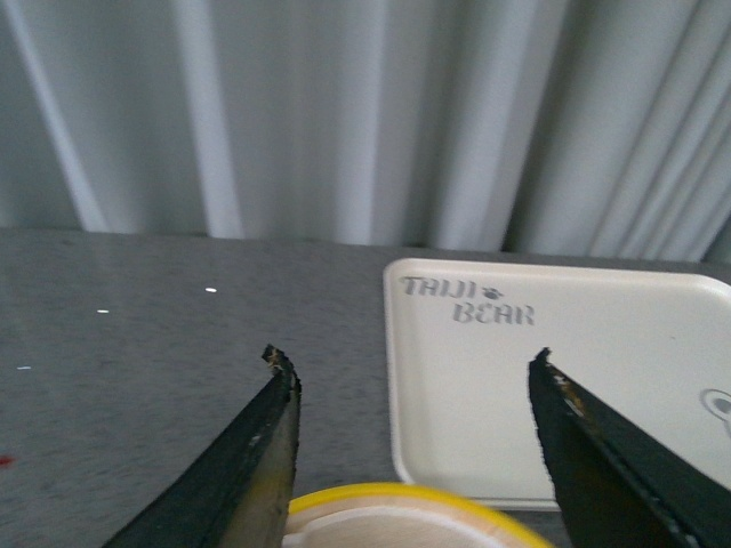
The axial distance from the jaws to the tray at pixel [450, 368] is 0.220 m.
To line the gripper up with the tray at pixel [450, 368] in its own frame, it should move 0.064 m to the right and 0.188 m down.
